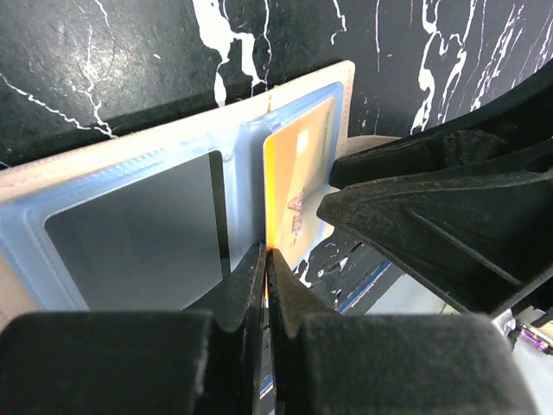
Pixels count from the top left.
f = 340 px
1. How far is point (309, 267) from where the picture was taken?
Options: 22.3 cm | 10.5 cm
22.3 cm
2. how far away is point (305, 202) from the camera in this shot
Options: 12.2 cm | 17.1 cm
17.1 cm
3. Compute the depth of point (125, 169) in camera coordinates.
Options: 25.6 cm | 16.0 cm | 40.9 cm | 10.0 cm
10.0 cm
4. In this photo, does point (534, 173) lie less than 14 cm from the point the shot was taken from?
Options: Yes | No
Yes
5. Is distance camera to point (130, 233) smaller than 26 cm?
Options: Yes | No
Yes
